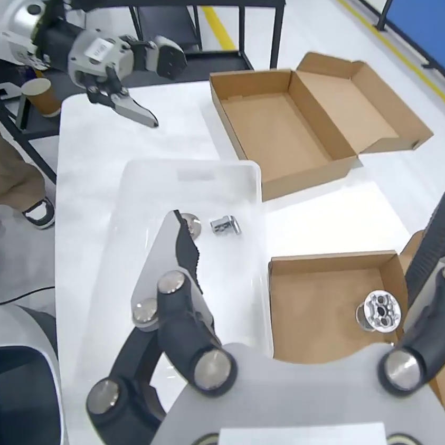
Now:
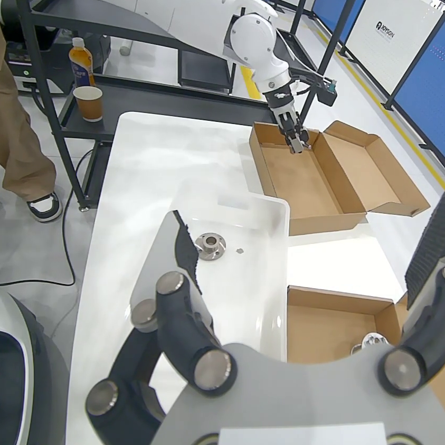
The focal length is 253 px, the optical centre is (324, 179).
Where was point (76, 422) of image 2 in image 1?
[72, 433]
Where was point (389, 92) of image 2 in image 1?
[380, 9]
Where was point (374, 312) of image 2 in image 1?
[378, 265]
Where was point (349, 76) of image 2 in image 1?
[330, 0]
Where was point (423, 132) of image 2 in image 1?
[424, 50]
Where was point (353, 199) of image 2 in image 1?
[340, 143]
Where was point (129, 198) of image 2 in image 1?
[82, 194]
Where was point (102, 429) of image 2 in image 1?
on the gripper
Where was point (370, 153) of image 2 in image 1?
[357, 84]
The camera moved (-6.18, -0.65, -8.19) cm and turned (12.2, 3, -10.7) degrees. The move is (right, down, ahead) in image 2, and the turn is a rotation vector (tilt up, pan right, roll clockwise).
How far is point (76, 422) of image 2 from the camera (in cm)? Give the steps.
Match in image 1: (72, 433)
Lens distortion: too large to triangulate
Depth ≈ 24.1 cm
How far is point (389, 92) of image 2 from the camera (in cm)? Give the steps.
Match in image 1: (380, 9)
Lens distortion: too large to triangulate
Depth ≈ 236.8 cm
